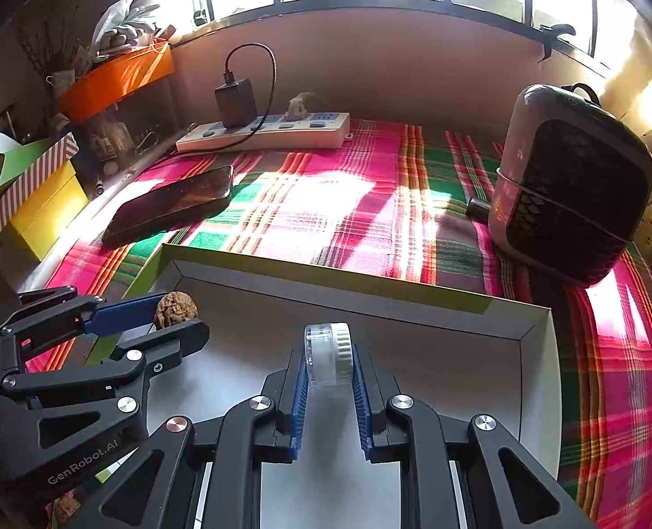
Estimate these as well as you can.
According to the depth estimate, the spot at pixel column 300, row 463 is 10.4 cm from the camera.
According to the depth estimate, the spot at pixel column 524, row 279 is 16.3 cm from the camera.
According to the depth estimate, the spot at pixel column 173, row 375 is 13.6 cm from the camera.
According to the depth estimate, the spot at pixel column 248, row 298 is 17.0 cm from the camera.
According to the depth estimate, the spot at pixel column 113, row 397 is 7.2 cm from the camera.
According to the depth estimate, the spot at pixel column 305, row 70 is 38.2 cm from the camera.
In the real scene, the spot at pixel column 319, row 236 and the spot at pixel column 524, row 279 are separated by 15.8 cm, point to point.
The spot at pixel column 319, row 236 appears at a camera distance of 20.4 cm.
